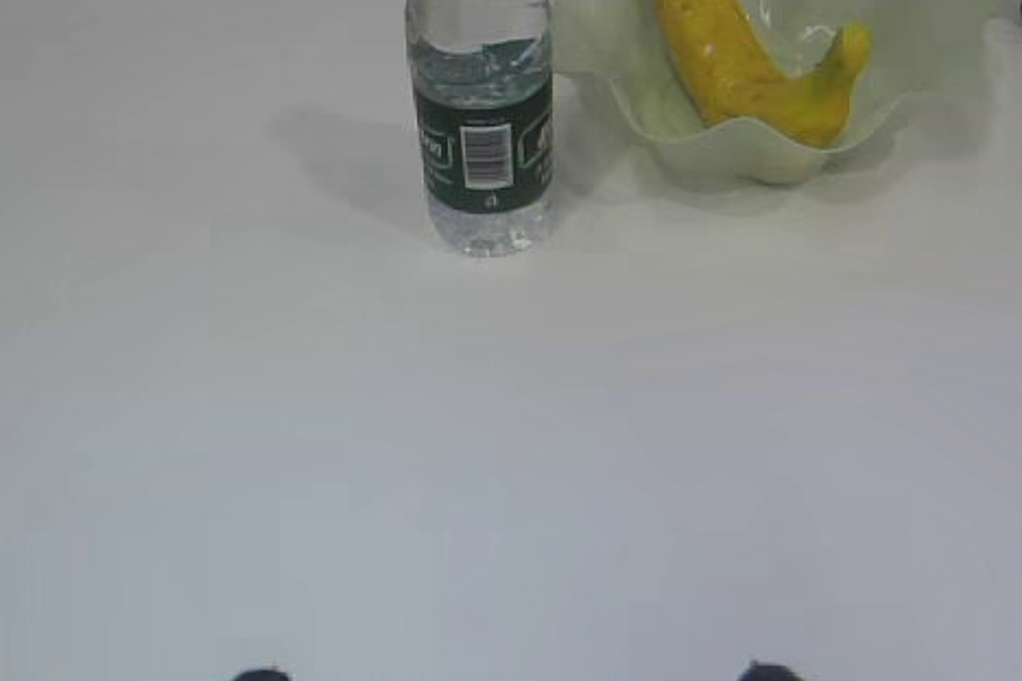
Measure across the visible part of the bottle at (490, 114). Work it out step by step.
Physical size ≈ 5.5 cm
Edges: (418, 114), (551, 114)
Size in the image = 551 − 418 = 133 px
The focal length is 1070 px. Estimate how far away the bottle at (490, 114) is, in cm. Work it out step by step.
Depth = focal length × physical size ÷ size in the image = 1070 × 5.5 ÷ 133 = 44.2 cm
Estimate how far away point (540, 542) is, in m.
0.389
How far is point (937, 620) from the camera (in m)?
0.360
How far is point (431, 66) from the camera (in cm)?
42.3
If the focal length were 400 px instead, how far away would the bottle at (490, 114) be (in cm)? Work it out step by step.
Depth = focal length × physical size ÷ size in the image = 400 × 5.5 ÷ 133 = 16.5 cm
